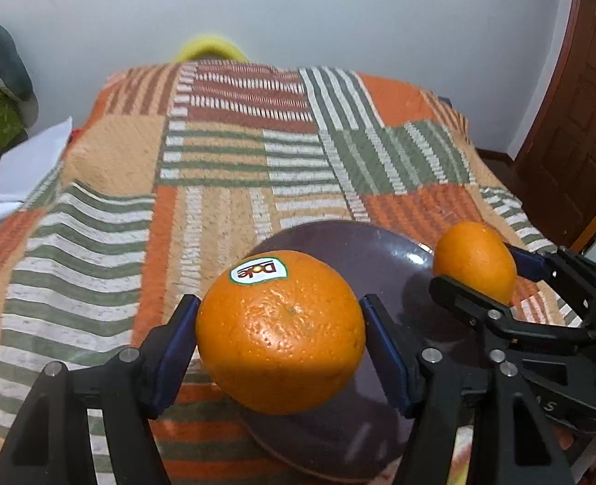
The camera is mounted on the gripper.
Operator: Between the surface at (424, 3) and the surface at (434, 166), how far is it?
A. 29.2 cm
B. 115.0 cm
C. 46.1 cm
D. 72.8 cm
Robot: B
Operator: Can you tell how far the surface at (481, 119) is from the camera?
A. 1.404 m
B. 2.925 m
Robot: A
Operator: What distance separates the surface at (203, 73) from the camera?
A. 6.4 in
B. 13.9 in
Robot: B
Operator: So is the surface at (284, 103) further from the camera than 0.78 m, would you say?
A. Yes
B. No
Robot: B
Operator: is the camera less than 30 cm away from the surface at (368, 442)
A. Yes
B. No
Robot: A
